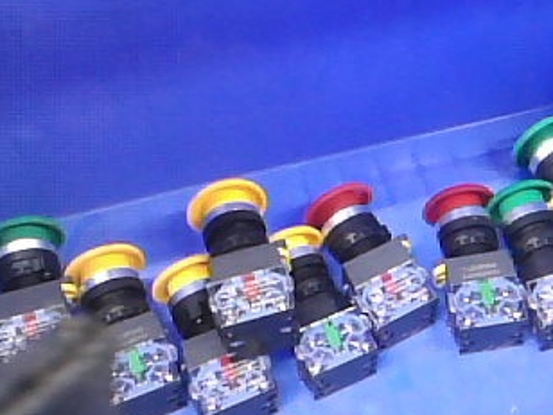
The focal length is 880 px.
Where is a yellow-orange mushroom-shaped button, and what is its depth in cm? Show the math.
Pixel: (227, 191)
Edges: (186, 212), (262, 190)
Apparent span = sqrt((262 - 186)^2 + (212 - 190)^2) = 79 px
True span ≈ 3.7 cm
Distance = focal length * true span / apparent span = 880 * 3.7 / 79 = 41.2 cm
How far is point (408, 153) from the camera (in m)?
0.499
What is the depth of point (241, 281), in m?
0.384
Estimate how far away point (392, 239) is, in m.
0.431
